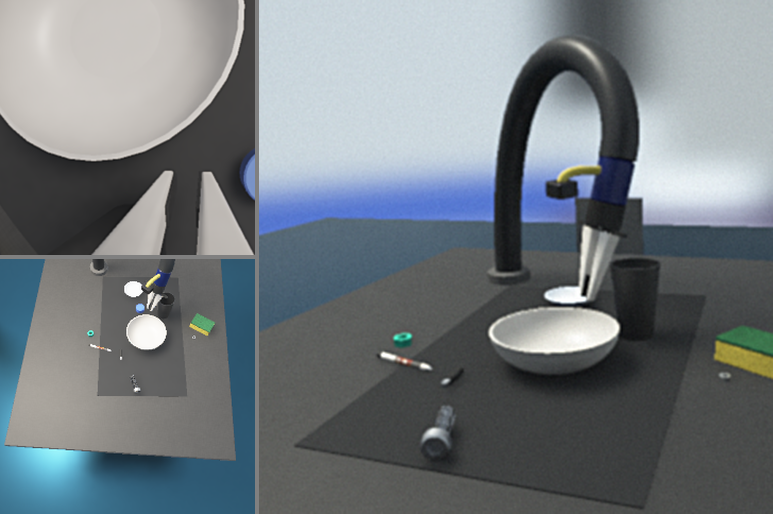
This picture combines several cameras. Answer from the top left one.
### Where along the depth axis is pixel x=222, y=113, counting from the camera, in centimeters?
around 20.7 centimeters

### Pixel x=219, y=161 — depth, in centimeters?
around 20.9 centimeters

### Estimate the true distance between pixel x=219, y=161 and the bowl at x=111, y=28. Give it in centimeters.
around 12.8 centimeters

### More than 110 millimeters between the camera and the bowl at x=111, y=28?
yep

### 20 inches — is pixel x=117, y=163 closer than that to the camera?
yep

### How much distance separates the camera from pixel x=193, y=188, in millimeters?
around 214 millimeters

